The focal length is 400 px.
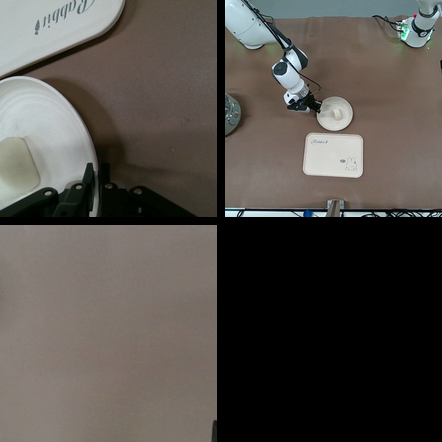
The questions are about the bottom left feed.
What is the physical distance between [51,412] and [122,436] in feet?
0.416

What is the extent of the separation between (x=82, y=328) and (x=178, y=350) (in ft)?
0.512

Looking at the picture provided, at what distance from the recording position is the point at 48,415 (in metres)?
0.684

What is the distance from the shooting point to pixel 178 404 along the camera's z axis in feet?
2.175

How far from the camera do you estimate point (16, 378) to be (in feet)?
2.181

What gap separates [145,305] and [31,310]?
179 mm

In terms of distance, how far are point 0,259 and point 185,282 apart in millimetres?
286

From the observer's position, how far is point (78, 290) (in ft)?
2.000

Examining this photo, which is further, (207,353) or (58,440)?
(58,440)

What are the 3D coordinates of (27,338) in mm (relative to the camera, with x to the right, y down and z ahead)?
(-130, 7, 641)

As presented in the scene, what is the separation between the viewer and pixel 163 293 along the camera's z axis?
60.3cm

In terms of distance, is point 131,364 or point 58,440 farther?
point 58,440

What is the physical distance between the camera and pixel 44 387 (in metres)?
0.667

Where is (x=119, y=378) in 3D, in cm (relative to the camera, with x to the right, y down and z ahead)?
(1.9, 7.2, 65.4)

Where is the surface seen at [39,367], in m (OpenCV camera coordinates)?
(-0.112, 0.053, 0.656)

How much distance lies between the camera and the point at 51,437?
0.697m

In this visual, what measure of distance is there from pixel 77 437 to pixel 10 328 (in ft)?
0.717

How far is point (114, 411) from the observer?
674mm

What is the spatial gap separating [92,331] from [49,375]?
0.105 m

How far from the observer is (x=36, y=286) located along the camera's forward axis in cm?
61.2
